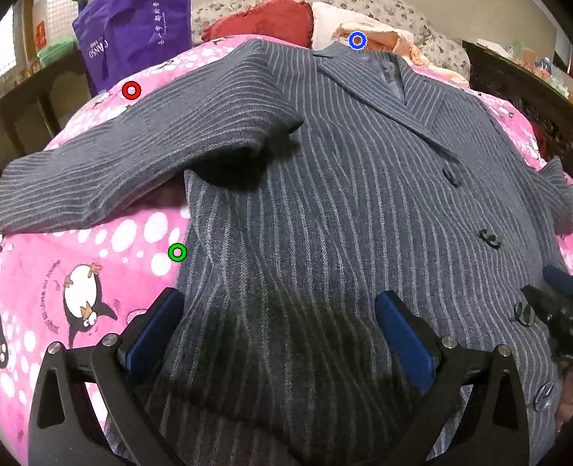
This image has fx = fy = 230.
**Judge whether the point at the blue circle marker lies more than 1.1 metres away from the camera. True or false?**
false

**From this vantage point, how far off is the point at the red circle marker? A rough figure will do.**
0.24 metres

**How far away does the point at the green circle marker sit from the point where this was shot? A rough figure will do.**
0.12 metres

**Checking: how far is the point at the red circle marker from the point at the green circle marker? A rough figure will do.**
0.30 metres

